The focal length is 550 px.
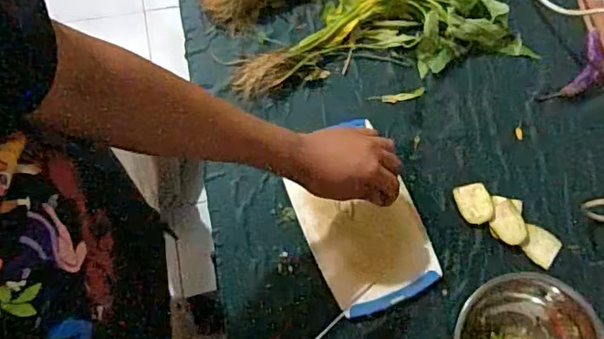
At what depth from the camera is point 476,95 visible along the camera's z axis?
0.784 meters

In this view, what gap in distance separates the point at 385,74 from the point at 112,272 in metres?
0.500

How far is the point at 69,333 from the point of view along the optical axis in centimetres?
35.6

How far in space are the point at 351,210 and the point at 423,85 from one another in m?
0.212

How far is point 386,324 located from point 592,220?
1.049ft

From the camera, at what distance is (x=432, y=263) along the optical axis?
700mm

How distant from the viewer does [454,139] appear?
772 mm

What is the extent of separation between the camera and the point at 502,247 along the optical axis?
2.352 ft

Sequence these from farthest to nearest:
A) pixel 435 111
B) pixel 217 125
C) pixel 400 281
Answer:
pixel 435 111
pixel 400 281
pixel 217 125

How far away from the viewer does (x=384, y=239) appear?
0.712m

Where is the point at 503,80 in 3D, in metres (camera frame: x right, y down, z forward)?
(0.288, -0.127, 0.791)

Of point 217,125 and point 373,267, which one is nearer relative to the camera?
point 217,125

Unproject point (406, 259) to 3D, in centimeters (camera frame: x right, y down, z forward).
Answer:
(13.2, 11.4, 70.1)

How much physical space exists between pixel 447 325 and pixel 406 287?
69 millimetres

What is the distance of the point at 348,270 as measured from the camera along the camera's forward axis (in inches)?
27.87

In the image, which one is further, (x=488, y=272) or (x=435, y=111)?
(x=435, y=111)

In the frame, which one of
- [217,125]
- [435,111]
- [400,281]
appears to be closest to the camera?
[217,125]

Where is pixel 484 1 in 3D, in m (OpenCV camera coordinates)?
(0.263, -0.242, 0.795)

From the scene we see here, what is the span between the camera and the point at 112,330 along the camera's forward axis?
0.615 metres

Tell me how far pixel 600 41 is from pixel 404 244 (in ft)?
1.400

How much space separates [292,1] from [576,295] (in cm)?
54.1

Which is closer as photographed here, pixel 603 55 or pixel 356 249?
pixel 356 249

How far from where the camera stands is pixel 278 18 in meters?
0.790
